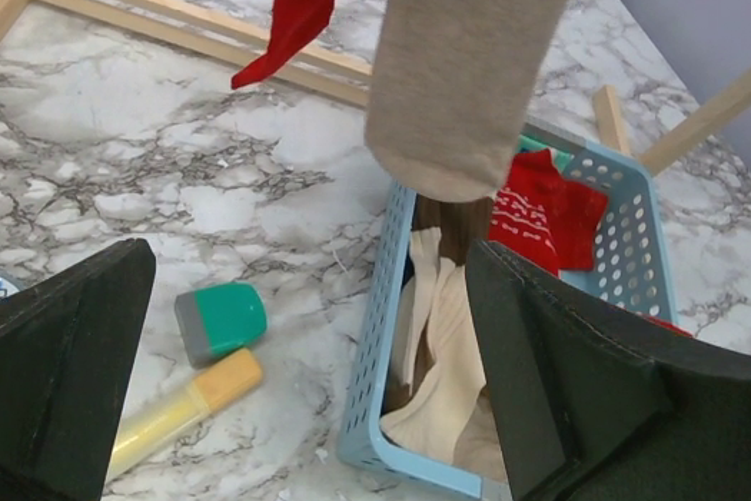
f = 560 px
Input: teleop check: sideways distance from claw to the basket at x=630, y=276? Report lengths in cm. A rough figure will do.
Output: right by 24 centimeters
